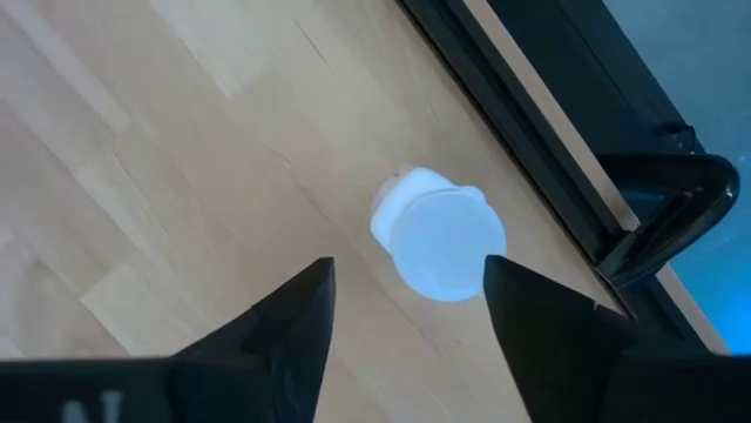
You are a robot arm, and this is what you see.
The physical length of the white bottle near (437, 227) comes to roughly 2in.
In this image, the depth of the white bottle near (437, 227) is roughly 5in.
